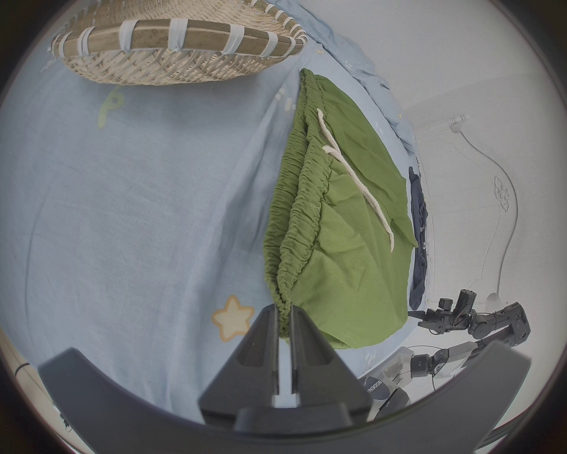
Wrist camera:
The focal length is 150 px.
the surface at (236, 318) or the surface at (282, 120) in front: The surface at (236, 318).
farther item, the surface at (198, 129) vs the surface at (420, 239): The surface at (420, 239).
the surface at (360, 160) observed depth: 195 millimeters.
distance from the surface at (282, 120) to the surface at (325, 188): 102 millimeters.
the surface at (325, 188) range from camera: 128 millimeters.
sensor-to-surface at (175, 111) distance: 93 millimeters.
